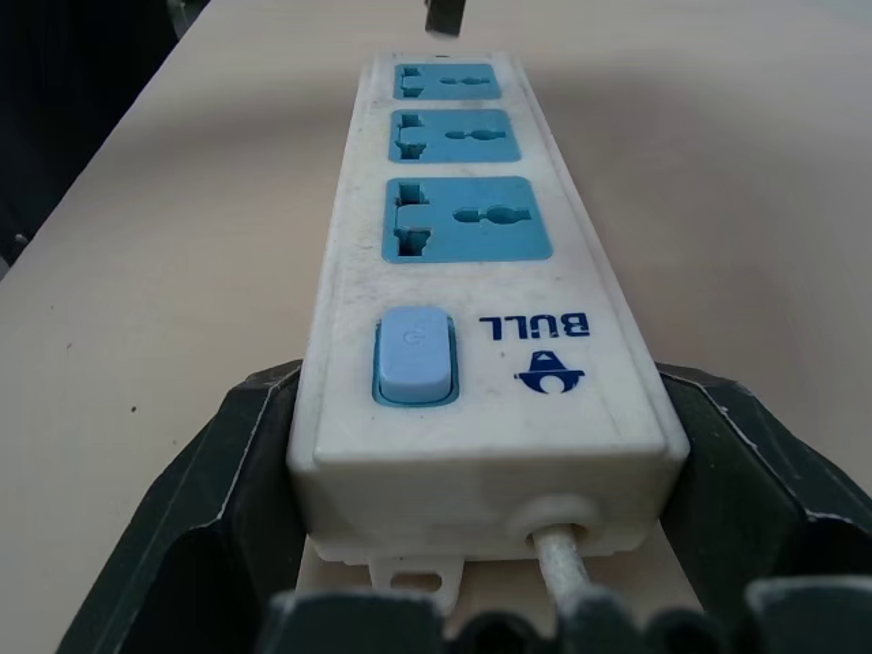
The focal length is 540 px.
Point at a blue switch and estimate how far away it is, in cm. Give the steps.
Location: (413, 357)
Edges: (376, 355), (451, 355)
Span in pixels = 451 - 376 = 75 px
Physical span ~ 1.1 cm
Depth = focal length * physical span / span in pixels = 540 * 1.1 / 75 = 7.9 cm
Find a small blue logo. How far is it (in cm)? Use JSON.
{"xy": [547, 364], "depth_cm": 8.0}
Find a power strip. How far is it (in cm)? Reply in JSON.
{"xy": [483, 402], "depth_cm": 7.5}
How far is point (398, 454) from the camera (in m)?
0.070
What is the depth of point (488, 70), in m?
0.181
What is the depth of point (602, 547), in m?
0.084
